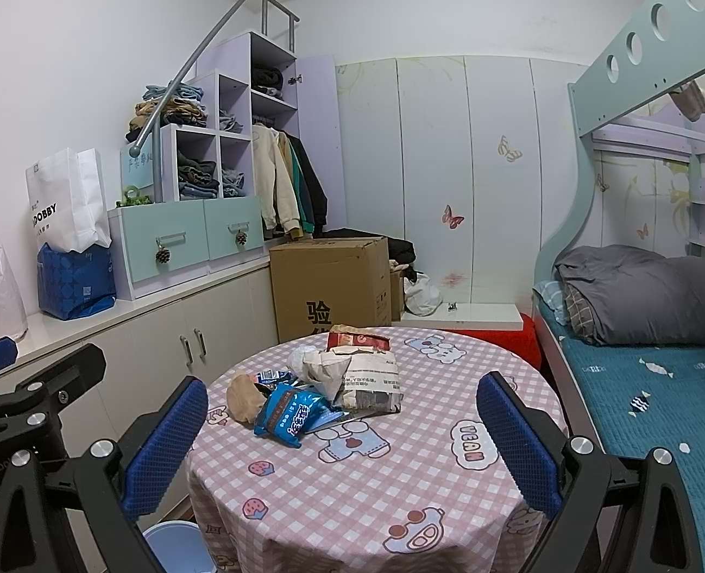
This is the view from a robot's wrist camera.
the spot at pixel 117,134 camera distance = 1.05 m
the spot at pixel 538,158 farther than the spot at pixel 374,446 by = 1.17 m
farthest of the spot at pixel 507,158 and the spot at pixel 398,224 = The spot at pixel 398,224
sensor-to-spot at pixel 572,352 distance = 1.07 m
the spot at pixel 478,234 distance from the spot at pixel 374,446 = 1.63 m
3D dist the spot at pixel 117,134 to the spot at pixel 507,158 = 1.93 m
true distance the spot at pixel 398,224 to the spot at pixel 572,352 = 1.19 m
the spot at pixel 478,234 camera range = 1.78 m
